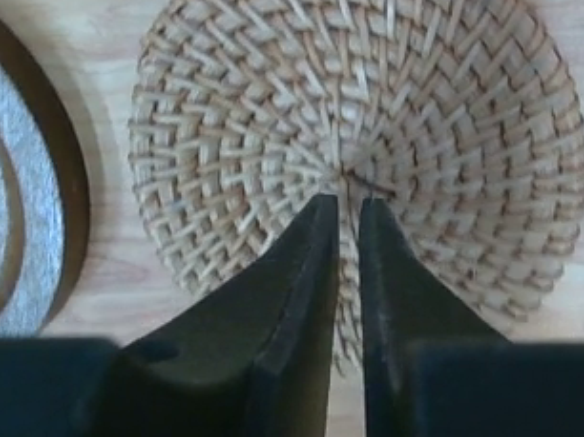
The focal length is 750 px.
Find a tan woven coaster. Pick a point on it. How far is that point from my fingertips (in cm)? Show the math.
Where the fingertips would meet: at (347, 217), depth ≈ 14.9 cm
Tan woven coaster: at (354, 65), depth ≈ 15.0 cm
Forward = object depth - fingertip depth = 15.0 - 14.9 = 0.1 cm
Right of the fingertips ≈ 0.1 cm
Down from the fingertips ≈ -3.0 cm
Distance = √(forward² + right² + down²) = √(0.1² + 0.1² + (-3.0)²) = 3.0 cm
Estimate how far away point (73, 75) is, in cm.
16.3
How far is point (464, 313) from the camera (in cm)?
8.8
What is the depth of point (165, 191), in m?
0.167
